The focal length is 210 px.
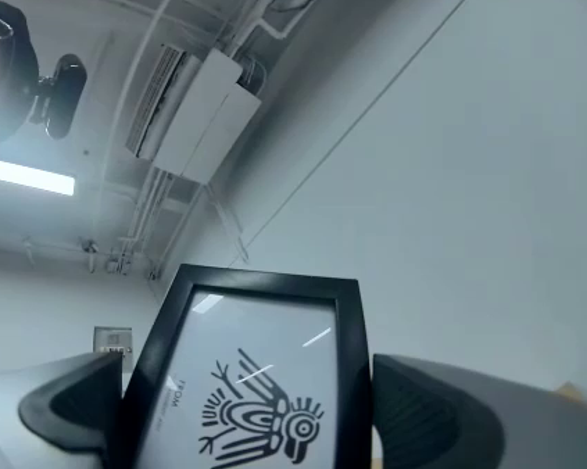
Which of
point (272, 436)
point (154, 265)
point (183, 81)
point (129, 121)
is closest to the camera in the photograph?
point (272, 436)

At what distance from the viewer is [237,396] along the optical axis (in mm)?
68

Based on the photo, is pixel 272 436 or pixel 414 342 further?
pixel 414 342

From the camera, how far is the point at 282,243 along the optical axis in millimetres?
1076

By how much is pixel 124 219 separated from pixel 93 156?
0.67 m

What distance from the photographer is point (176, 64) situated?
89.1 centimetres

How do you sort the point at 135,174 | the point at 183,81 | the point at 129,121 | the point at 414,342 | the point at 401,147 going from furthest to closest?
the point at 135,174
the point at 129,121
the point at 183,81
the point at 401,147
the point at 414,342

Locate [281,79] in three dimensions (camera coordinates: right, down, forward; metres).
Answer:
(-0.041, -1.154, 1.402)

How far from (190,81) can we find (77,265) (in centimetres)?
224.1

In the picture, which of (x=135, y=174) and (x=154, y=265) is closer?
(x=135, y=174)

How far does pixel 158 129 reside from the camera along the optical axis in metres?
1.10

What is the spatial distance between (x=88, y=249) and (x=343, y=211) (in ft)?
6.76

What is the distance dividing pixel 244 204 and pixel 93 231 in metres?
1.45

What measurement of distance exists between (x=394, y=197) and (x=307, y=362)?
2.593 feet

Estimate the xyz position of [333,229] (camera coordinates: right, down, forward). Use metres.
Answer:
(0.170, -0.021, 0.900)

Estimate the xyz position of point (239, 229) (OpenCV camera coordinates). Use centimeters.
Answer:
(-36.2, -3.6, 138.0)

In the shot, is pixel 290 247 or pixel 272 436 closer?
pixel 272 436

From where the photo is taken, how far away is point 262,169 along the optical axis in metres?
1.33

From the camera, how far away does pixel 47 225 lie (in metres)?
1.11

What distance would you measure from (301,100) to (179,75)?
74.6 cm

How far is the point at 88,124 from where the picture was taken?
1.07 meters

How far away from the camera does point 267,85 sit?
140.1 centimetres

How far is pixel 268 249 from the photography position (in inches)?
44.66
